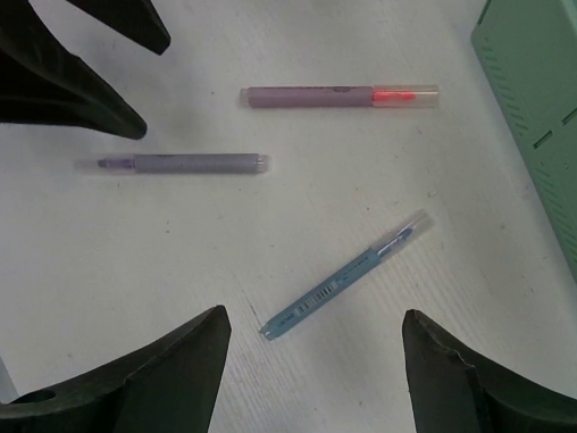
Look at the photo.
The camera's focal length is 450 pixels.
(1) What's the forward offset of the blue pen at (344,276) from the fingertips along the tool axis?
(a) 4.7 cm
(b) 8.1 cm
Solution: b
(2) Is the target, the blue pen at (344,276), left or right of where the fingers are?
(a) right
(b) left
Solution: a
